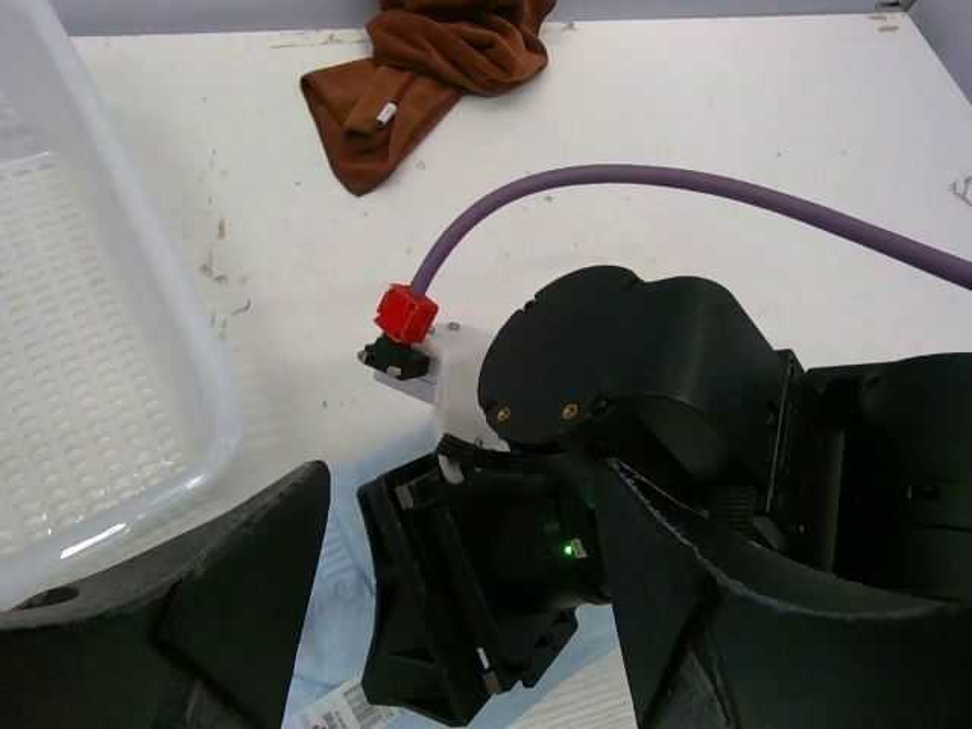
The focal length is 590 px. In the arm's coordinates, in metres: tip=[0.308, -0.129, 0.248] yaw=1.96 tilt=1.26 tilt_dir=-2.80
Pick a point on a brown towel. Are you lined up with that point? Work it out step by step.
Brown towel: pixel (441, 52)
Going straight down, the gripper lands at: (435, 524)
Gap right in the image ≈ -0.002 m
Gap up in the image ≈ 0.403 m
Image right, in the arm's axes = (cos(yaw), sin(yaw)) = (cos(1.96), sin(1.96)) = (-0.379, 0.925)
Image up, in the arm's axes = (-sin(yaw), cos(yaw)) = (-0.925, -0.379)
Move = gap right × image right + gap up × image up = -0.002 × (-0.379, 0.925) + 0.403 × (-0.925, -0.379) = (-0.372, -0.155) m
Target = tip + move = (0.308, -0.129) + (-0.372, -0.155) = (-0.064, -0.284) m
Length of the move = √((-0.372)² + (-0.155)²) = 0.403 m
Lined up (within 0.02 m)? 0.403 ≥ 0.02, so no
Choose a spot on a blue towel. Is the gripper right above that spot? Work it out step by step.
Blue towel: pixel (339, 623)
Going straight down, the gripper lands at: (435, 524)
Gap right in the image ≈ -0.042 m
Gap up in the image ≈ -0.035 m
Image right, in the arm's axes = (cos(yaw), sin(yaw)) = (cos(1.96), sin(1.96)) = (-0.379, 0.925)
Image up, in the arm's axes = (-sin(yaw), cos(yaw)) = (-0.925, -0.379)
Move = gap right × image right + gap up × image up = -0.042 × (-0.379, 0.925) + (-0.035) × (-0.925, -0.379) = (0.048, -0.026) m
Target = tip + move = (0.308, -0.129) + (0.048, -0.026) = (0.356, -0.155) m
Length of the move = √(0.048² + (-0.026)²) = 0.055 m
Lined up (within 0.02 m)? 0.055 ≥ 0.02, so no
